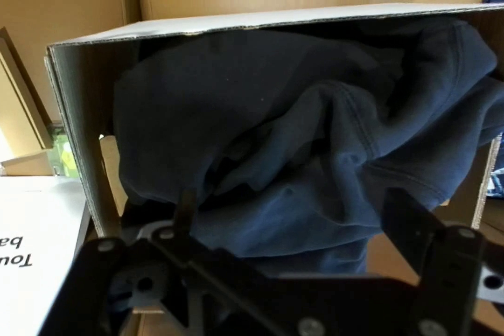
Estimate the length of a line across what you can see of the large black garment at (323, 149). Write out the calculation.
Physical span ~ 33.8 cm
Opposite edges: (120, 163), (492, 138)
Apparent span = sqrt((492 - 120)**2 + (163 - 138)**2) = 373 px
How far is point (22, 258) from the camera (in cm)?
46.2
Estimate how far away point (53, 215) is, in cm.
52.4
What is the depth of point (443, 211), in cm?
38.6
